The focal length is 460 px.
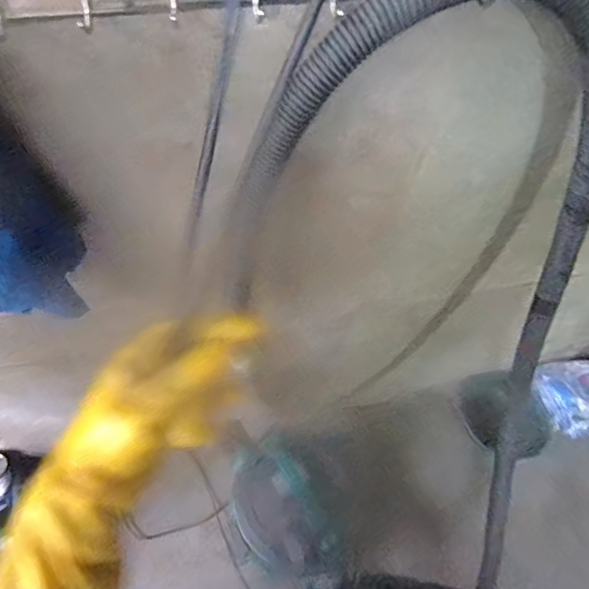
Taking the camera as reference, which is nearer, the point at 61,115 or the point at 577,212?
the point at 61,115

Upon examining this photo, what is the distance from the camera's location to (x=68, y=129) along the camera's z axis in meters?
0.419

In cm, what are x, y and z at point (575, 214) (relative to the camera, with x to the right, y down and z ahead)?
(37.0, -10.9, 65.1)

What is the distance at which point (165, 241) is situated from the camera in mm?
565

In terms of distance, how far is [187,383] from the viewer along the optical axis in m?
0.301

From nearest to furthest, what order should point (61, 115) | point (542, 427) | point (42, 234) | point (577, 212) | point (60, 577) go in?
1. point (60, 577)
2. point (61, 115)
3. point (42, 234)
4. point (577, 212)
5. point (542, 427)

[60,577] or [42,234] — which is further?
[42,234]

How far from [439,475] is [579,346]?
569mm

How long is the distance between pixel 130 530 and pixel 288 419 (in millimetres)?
581

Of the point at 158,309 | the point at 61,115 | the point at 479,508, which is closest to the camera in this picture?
the point at 61,115

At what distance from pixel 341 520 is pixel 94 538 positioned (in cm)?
80.5

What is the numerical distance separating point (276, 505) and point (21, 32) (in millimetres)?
836

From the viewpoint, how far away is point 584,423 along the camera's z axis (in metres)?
1.396

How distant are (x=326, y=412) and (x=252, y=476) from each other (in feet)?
0.769

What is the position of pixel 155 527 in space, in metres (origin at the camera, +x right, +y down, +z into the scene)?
(-0.373, 0.607, 1.227)

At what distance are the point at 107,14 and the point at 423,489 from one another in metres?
1.171

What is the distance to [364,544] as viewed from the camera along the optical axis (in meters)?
1.003

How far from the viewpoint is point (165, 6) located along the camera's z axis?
0.346 metres

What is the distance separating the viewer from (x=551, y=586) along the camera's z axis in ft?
4.565

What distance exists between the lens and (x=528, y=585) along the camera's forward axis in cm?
137.7

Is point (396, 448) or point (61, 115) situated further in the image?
point (396, 448)

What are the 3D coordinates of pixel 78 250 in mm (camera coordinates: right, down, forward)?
(-257, -52, 520)

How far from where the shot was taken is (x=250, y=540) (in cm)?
92.2
